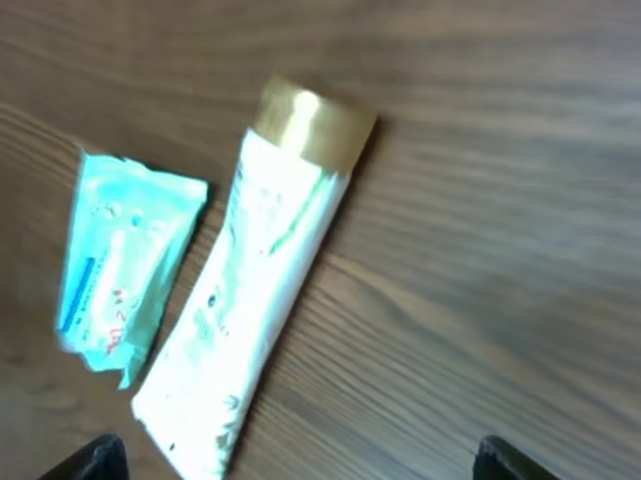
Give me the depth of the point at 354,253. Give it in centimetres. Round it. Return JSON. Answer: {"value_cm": 26}
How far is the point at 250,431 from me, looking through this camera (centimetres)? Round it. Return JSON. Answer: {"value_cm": 29}
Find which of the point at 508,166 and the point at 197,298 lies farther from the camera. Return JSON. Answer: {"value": "point at 197,298"}
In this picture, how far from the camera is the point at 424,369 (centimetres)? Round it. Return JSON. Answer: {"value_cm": 24}
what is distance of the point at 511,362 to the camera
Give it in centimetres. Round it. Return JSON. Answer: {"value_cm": 22}
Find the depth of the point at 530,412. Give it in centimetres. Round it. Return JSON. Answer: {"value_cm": 22}
